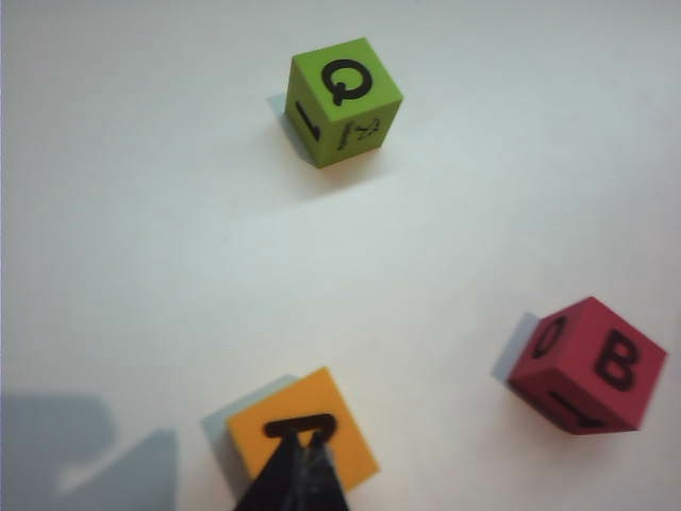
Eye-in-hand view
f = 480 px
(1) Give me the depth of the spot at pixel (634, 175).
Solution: about 37.8 cm
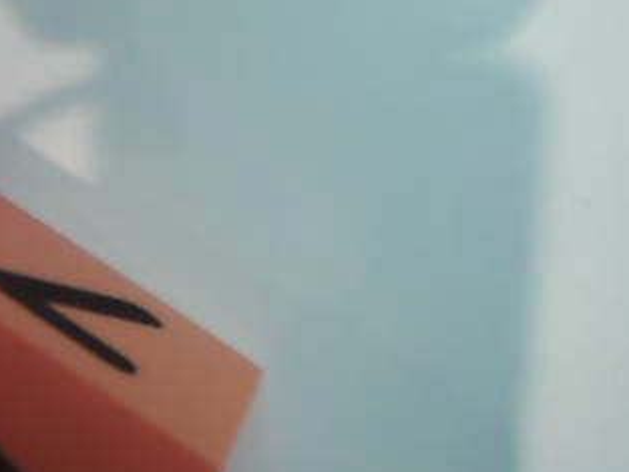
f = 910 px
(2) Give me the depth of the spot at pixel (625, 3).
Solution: about 14.3 cm
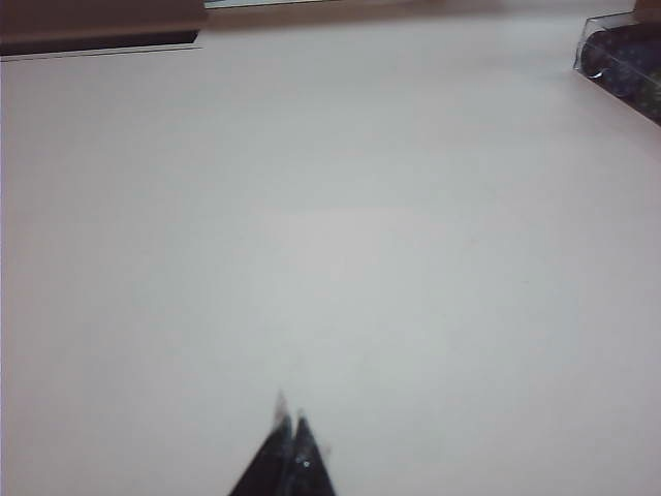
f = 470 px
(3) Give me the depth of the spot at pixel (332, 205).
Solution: about 32.5 cm
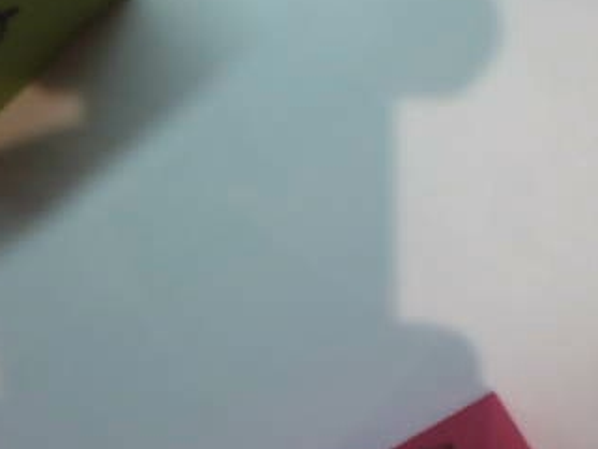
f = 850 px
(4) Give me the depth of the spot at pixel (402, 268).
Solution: about 14.2 cm
